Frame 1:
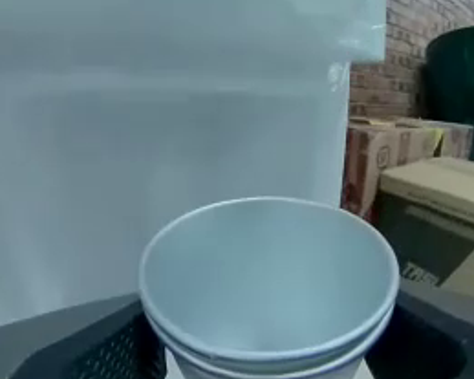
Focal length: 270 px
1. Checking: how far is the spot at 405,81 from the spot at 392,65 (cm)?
approx. 12.7cm
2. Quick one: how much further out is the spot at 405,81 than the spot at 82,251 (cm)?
approx. 90.1cm
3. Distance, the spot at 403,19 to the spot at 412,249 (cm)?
approx. 106.6cm
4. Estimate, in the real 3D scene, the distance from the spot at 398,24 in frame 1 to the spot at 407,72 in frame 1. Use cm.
approx. 22.1cm
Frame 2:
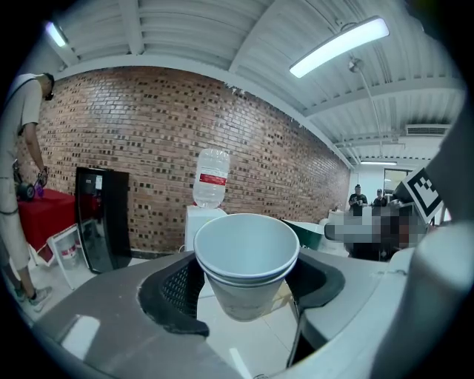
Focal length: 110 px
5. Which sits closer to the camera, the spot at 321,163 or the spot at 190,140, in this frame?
the spot at 190,140
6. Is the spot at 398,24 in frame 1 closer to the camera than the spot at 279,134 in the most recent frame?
yep
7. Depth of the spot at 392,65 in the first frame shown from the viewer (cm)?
approx. 99.0cm
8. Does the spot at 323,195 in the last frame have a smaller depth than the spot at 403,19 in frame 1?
nope
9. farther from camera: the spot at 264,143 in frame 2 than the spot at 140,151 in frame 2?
yep
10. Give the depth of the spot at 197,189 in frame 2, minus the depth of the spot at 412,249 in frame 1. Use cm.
28.8cm
